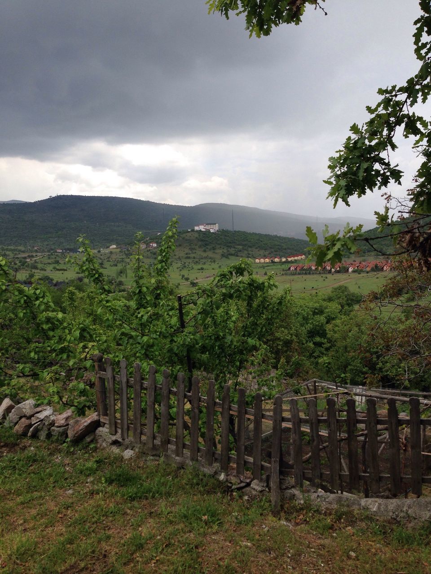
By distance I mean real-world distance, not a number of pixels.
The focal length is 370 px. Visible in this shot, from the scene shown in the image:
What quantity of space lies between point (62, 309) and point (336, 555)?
26144 mm

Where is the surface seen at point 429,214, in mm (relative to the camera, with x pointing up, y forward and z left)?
(677, 3449, -1986)

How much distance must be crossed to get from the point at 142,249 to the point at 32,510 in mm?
5073

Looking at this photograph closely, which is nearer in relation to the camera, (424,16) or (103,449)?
(424,16)

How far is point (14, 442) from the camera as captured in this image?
6.97m

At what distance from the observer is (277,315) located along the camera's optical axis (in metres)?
7.88

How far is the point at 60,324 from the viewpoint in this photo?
23.7ft

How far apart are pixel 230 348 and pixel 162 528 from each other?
313cm

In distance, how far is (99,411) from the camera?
7.03 meters

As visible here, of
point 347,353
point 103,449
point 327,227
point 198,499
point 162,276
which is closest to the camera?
point 327,227

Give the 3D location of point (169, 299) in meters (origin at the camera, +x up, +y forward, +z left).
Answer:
(-0.27, 7.86, 0.96)

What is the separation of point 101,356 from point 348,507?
4.66m

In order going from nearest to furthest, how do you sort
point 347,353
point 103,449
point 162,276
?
point 103,449, point 162,276, point 347,353

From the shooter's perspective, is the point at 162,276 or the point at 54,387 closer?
the point at 54,387

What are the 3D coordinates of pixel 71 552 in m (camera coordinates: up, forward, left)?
(-3.05, 4.26, 1.65)

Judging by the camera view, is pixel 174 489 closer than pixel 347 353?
Yes

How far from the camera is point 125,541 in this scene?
4430 mm

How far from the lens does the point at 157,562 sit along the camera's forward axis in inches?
163

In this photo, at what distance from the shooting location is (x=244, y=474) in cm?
564

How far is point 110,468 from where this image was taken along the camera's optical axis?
602 cm

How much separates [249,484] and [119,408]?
3189 mm

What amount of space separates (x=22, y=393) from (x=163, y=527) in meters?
6.76

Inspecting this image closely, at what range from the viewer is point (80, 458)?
6.45 m
